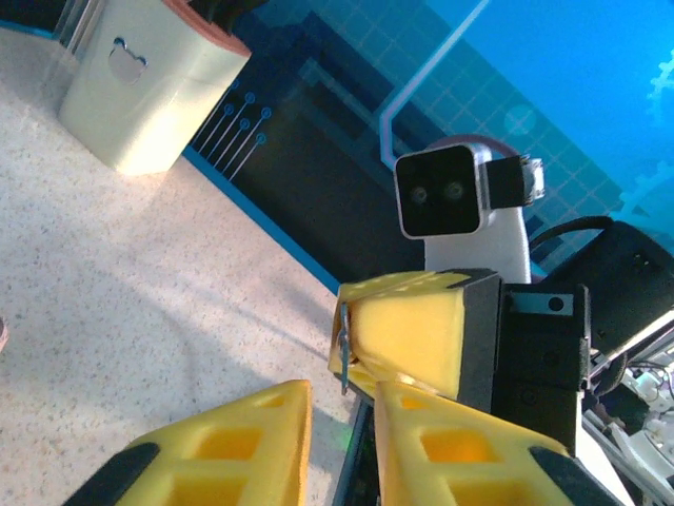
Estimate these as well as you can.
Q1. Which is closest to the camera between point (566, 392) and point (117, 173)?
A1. point (566, 392)

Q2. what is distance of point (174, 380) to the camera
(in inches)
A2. 13.6

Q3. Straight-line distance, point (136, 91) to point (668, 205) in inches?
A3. 28.6

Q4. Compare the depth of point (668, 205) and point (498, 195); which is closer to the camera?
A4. point (498, 195)

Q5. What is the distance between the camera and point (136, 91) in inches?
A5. 18.2

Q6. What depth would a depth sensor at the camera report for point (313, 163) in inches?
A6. 27.0

